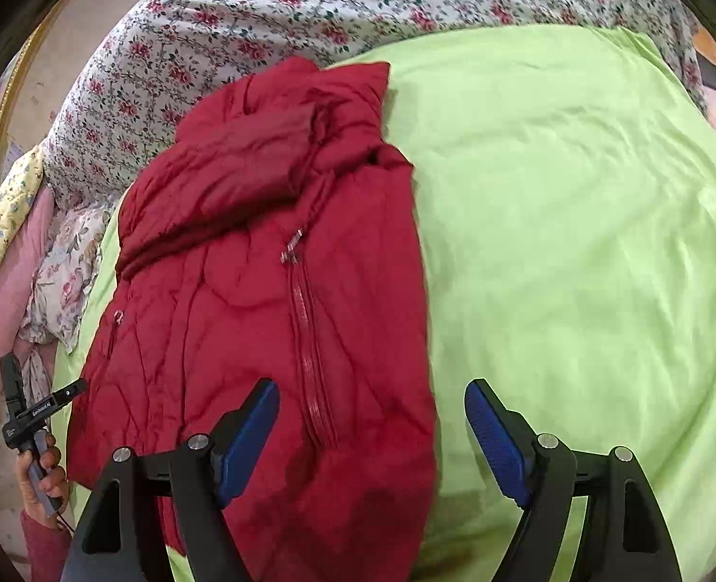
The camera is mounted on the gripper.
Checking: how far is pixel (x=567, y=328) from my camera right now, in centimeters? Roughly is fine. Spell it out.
thirteen centimetres
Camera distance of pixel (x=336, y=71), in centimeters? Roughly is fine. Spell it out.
twenty-six centimetres
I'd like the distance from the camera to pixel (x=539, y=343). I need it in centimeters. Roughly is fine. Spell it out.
thirteen centimetres
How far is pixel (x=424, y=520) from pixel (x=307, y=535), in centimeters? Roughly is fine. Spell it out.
six centimetres
